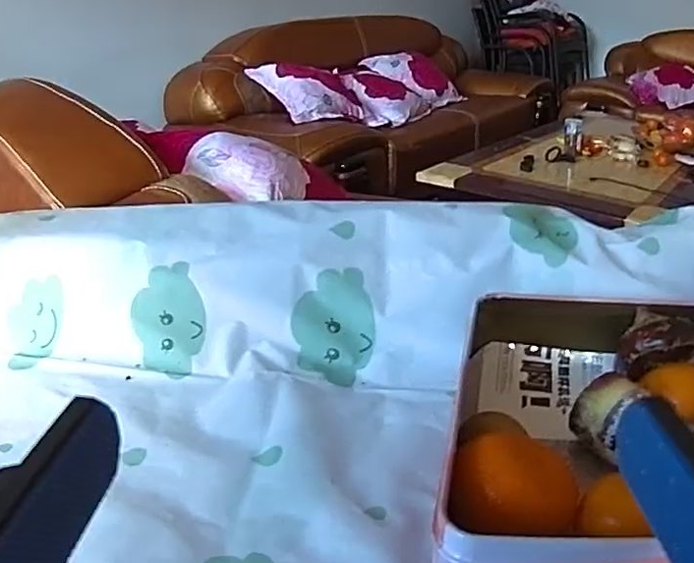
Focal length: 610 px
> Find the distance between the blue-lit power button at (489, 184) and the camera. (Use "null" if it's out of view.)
null
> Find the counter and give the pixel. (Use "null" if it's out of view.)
(286, 307)
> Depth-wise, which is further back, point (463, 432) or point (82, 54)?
Probably point (82, 54).
